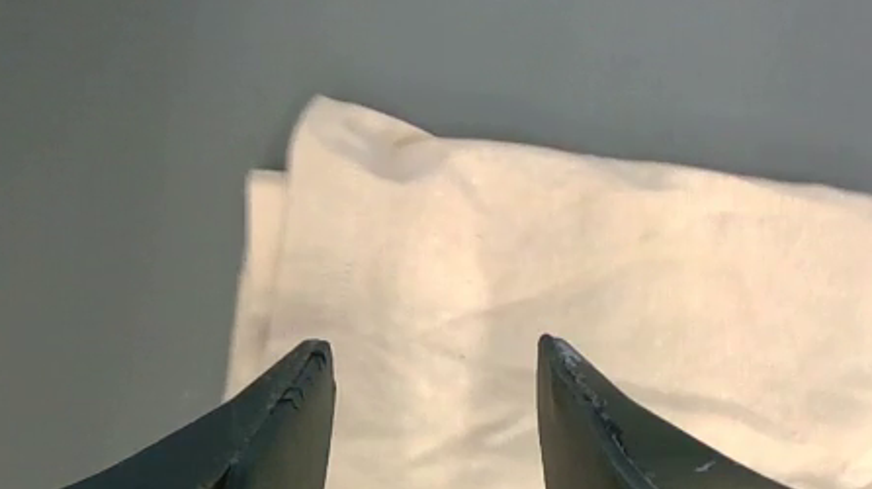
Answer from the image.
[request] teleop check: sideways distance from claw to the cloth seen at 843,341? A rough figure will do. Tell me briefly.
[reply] From here, 5 inches right.
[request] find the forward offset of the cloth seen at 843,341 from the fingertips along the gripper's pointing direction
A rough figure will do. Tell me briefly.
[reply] About 2 inches.
